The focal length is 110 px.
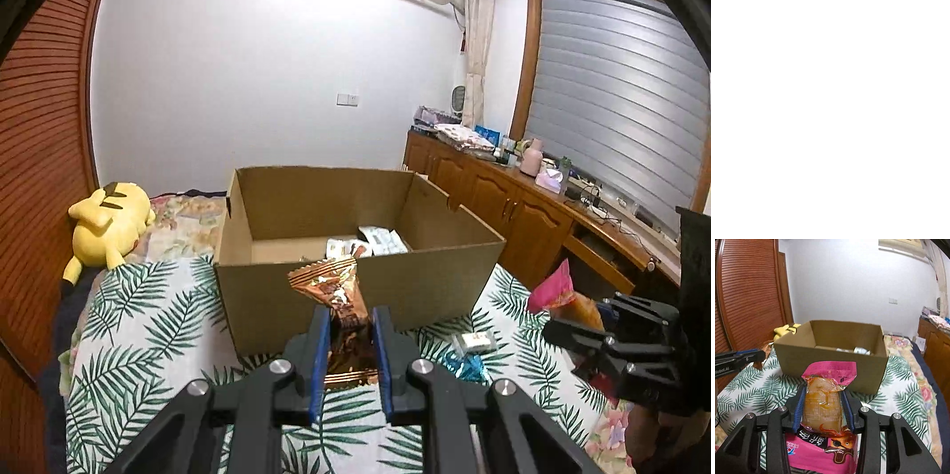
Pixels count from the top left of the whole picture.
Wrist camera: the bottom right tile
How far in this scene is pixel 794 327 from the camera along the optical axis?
3.754ft

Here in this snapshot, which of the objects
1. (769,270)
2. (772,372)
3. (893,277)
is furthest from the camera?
(893,277)

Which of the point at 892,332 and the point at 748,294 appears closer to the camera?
the point at 748,294

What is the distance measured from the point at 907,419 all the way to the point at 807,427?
0.836 ft

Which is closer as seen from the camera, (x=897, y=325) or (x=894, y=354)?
(x=894, y=354)

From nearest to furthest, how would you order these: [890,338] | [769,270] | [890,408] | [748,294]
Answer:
[890,408]
[748,294]
[769,270]
[890,338]

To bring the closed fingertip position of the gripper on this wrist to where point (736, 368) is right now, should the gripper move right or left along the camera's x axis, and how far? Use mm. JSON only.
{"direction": "left", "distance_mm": 123}

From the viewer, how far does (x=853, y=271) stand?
145.5 centimetres

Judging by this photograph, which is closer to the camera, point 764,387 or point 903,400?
point 903,400

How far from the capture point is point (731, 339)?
55.5cm

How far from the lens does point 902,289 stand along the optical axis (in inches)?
54.58

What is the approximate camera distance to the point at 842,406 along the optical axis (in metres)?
0.094

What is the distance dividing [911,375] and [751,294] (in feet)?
3.851

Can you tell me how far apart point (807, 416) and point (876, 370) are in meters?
0.187

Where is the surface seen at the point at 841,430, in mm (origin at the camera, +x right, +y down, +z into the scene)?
(10, 65, 83)

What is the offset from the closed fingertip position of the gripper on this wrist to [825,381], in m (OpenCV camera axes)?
(0.003, -0.015, -0.021)

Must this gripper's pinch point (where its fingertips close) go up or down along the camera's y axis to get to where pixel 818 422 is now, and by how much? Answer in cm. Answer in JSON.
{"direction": "down", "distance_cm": 1.7}

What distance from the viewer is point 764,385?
30.8cm

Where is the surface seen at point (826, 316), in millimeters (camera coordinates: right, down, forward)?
(-103, -756, 2031)

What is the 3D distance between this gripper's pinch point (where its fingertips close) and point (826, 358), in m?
0.129

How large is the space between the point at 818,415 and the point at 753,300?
3.392 feet

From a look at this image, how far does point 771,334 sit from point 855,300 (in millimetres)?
1469

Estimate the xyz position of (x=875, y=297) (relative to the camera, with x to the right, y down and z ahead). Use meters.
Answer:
(0.746, -1.011, 1.624)

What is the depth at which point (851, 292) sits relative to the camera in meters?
1.681

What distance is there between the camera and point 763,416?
6.4 centimetres

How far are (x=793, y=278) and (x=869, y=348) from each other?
214.9cm

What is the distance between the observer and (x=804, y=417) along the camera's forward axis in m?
0.085
